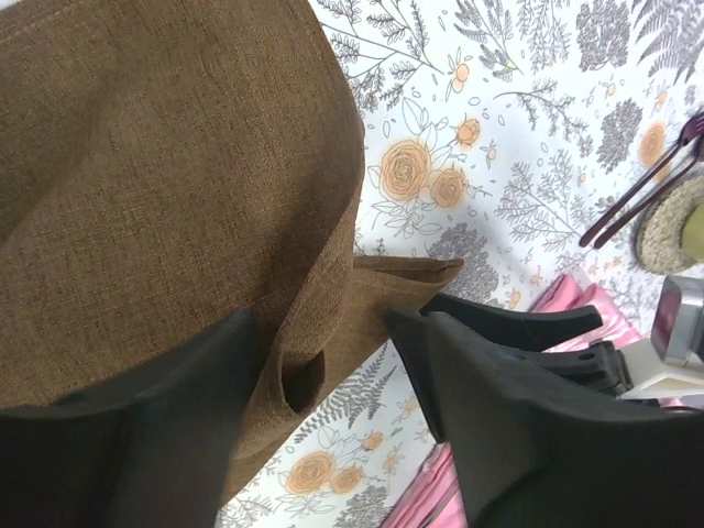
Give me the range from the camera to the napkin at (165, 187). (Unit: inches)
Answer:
Roughly 6.3 inches from the viewpoint.
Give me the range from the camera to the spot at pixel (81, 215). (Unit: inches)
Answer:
Roughly 6.1 inches from the viewpoint.
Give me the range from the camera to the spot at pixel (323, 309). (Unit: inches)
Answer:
Roughly 6.5 inches from the viewpoint.
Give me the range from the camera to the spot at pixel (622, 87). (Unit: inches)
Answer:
Roughly 14.0 inches from the viewpoint.
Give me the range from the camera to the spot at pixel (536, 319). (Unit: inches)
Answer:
Roughly 11.0 inches from the viewpoint.
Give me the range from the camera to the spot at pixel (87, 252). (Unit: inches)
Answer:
Roughly 6.1 inches from the viewpoint.
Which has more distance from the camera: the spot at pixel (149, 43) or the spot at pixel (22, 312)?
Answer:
The spot at pixel (149, 43) is the more distant one.
